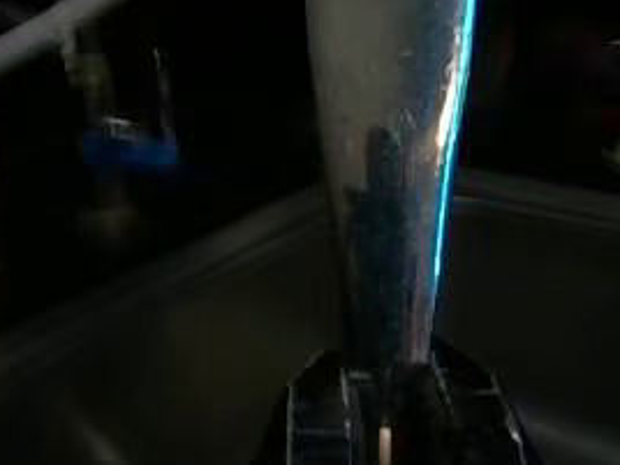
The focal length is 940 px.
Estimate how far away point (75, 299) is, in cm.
53.7
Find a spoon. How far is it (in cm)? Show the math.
Position in the image: (387, 68)
Edges: (313, 72), (468, 72)
Size in pixels = 468 - 313 = 155 px
Physical size ~ 1.7 cm
Depth = focal length * physical size / size in pixels = 940 * 1.7 / 155 = 10.3 cm
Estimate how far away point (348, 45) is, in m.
0.104
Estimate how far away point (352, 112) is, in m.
0.103
